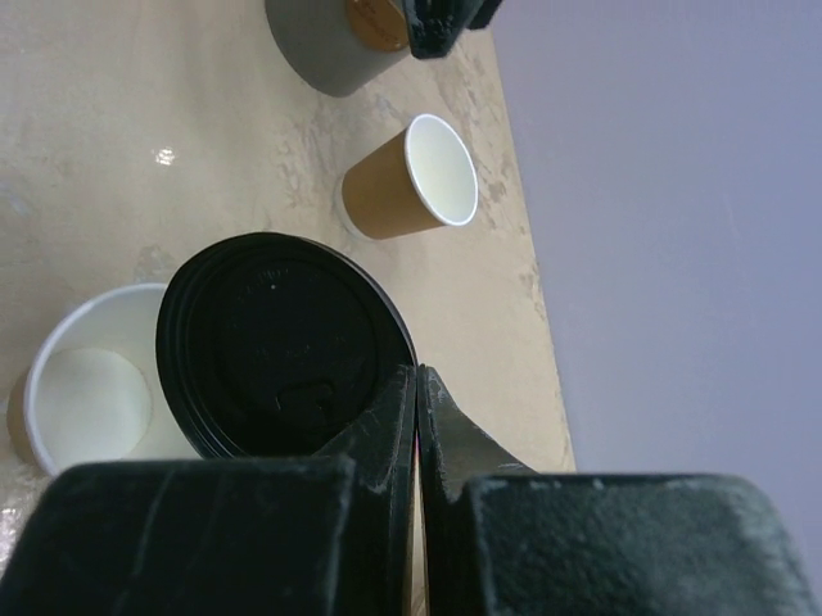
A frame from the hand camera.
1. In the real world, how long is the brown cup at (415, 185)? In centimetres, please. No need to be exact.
11 cm
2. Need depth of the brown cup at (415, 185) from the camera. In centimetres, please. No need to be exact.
35 cm
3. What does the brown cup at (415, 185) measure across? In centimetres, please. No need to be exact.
7 cm
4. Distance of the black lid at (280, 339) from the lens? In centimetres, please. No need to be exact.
17 cm
